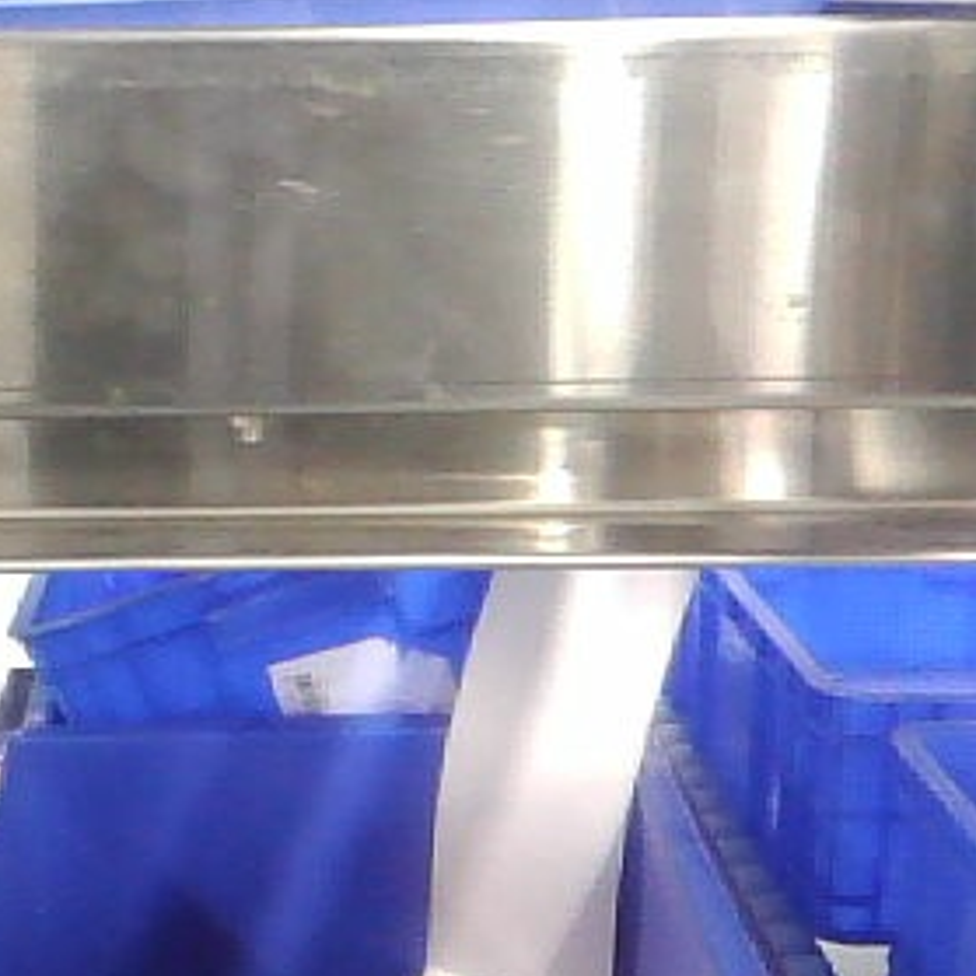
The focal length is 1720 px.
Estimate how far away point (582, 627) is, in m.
0.895
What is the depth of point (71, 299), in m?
0.313
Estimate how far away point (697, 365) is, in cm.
31.3
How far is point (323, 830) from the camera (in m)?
0.935
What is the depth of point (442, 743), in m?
0.921
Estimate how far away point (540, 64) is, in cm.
30.0
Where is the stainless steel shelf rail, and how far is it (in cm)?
(204, 288), 31.2 cm
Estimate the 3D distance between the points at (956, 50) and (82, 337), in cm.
16.2
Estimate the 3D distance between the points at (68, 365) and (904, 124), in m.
0.155
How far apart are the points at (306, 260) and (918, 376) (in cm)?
11.4
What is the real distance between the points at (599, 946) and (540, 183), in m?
0.666
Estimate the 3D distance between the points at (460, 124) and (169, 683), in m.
0.698
